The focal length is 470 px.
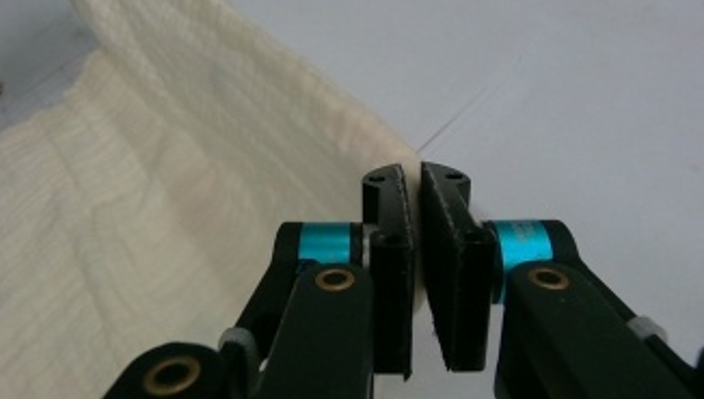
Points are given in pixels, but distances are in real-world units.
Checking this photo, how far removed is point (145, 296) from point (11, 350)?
0.068 metres

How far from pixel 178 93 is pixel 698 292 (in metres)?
0.257

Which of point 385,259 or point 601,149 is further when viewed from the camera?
point 601,149

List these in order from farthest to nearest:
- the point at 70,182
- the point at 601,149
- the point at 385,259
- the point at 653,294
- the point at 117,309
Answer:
the point at 70,182
the point at 117,309
the point at 601,149
the point at 653,294
the point at 385,259

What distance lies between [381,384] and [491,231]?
0.334 feet

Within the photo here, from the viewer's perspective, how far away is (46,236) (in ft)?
0.819

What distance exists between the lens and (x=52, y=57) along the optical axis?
13.70 inches

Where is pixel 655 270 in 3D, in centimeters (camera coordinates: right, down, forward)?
(10.3, 2.4, 15.7)

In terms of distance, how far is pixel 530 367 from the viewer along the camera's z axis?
66 millimetres

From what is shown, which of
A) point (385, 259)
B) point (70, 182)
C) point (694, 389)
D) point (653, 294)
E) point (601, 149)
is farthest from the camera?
point (70, 182)

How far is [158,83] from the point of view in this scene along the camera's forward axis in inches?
10.89

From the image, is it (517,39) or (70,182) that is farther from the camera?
(70,182)

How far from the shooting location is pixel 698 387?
5.5cm

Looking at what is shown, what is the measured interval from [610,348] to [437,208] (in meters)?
0.043

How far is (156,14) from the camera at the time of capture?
0.263m

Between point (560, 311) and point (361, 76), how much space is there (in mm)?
201

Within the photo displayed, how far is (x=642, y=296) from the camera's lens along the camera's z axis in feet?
0.506

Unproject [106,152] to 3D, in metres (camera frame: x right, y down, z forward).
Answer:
(-0.141, -0.028, 0.272)

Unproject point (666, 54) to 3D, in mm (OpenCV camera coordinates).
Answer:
(138, -64, 200)

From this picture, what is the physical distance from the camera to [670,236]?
6.35 inches

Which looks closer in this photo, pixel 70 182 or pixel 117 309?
pixel 117 309

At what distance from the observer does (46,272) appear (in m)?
0.236

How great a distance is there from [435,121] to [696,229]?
4.30 inches
